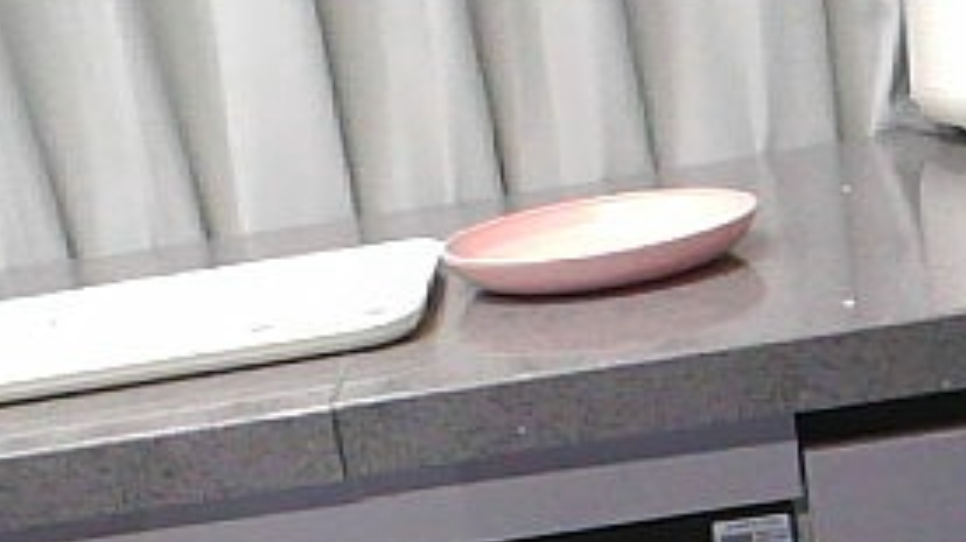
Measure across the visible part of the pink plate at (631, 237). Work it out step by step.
Real size ~ 17.9 cm
Endpoints: (450, 264), (748, 221)
Apparent size = sqrt((748 - 450)**2 + (264 - 221)**2) = 301 px
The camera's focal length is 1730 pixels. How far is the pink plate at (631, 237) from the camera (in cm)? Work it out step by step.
Distance = focal length * real size / apparent size = 1730 * 17.9 / 301 = 102.9 cm
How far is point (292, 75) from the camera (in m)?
1.444
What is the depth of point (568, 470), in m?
0.882
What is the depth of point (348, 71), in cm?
146.4
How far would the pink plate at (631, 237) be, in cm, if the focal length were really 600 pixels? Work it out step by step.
Distance = focal length * real size / apparent size = 600 * 17.9 / 301 = 35.7 cm
